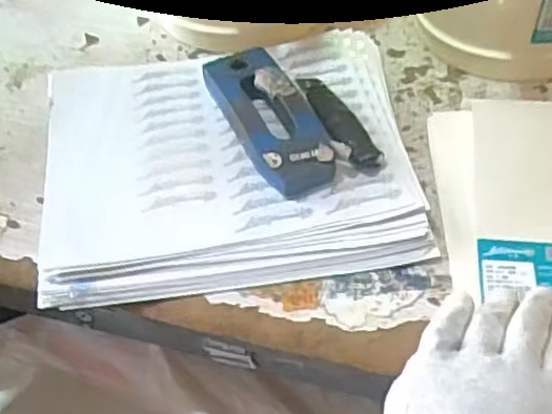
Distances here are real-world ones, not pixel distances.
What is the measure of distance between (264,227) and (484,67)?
239mm

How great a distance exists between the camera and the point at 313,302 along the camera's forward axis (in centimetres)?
41.0

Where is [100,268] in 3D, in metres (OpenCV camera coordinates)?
(-0.107, 0.037, 0.423)

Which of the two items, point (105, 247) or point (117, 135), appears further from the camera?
point (117, 135)

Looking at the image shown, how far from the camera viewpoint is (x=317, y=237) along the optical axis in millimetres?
427

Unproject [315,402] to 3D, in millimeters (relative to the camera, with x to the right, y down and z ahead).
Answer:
(31, 150, 530)

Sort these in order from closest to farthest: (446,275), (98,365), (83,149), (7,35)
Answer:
(446,275)
(83,149)
(98,365)
(7,35)

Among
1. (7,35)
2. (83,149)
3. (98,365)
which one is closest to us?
(83,149)

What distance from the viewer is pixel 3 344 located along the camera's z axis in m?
0.601

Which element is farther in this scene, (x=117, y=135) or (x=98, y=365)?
(x=98, y=365)

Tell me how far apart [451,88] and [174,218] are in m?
0.240

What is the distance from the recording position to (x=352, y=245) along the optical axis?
1.394 feet

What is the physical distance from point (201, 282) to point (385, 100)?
7.77 inches

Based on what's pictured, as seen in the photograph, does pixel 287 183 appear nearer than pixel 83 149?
Yes

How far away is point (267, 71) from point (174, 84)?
0.263ft

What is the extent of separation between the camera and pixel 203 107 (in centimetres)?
51.9

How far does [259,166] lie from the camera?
46.2cm

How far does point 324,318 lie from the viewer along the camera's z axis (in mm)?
401

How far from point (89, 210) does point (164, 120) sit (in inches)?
3.91

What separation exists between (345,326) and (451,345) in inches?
3.06

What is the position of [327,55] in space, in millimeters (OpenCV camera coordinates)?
(41, -121, 550)

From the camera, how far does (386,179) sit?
451 millimetres

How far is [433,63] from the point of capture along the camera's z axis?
557mm
